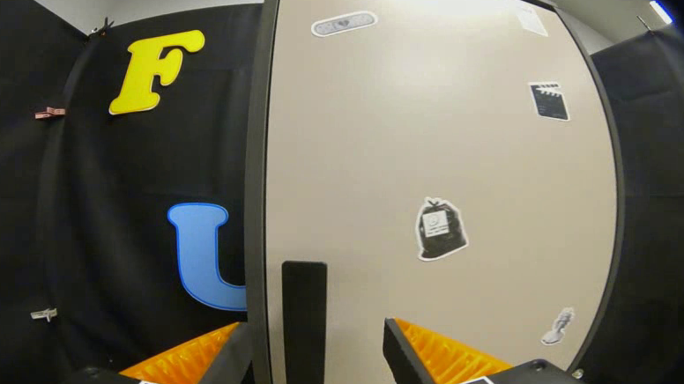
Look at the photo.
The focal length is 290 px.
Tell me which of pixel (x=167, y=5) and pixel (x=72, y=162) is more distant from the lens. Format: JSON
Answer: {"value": "pixel (x=167, y=5)"}
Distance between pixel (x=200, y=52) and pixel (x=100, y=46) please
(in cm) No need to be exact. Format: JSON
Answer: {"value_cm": 45}
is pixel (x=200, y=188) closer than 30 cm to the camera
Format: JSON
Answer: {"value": false}
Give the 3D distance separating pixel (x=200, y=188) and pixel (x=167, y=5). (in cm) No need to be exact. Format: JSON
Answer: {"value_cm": 77}
